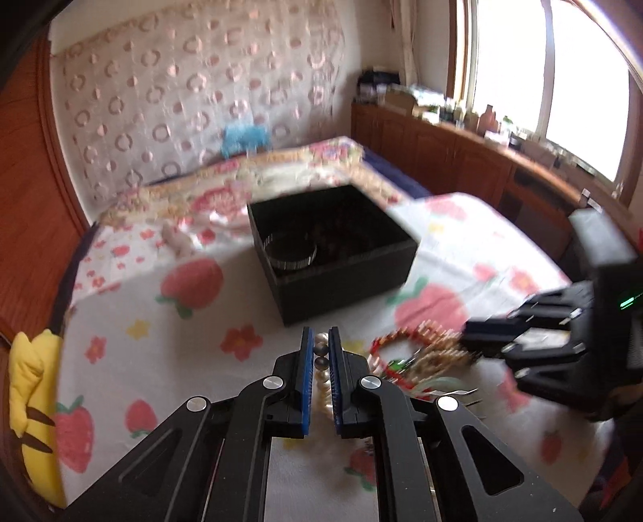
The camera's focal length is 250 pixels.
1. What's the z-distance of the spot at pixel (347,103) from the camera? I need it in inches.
71.1 in
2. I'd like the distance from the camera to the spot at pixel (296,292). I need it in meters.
0.180 m
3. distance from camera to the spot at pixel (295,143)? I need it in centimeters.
187.5 cm
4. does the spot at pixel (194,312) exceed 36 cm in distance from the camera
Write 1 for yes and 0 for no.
0
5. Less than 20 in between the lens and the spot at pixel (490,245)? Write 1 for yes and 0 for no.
1
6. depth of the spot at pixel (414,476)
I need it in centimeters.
4.0 cm
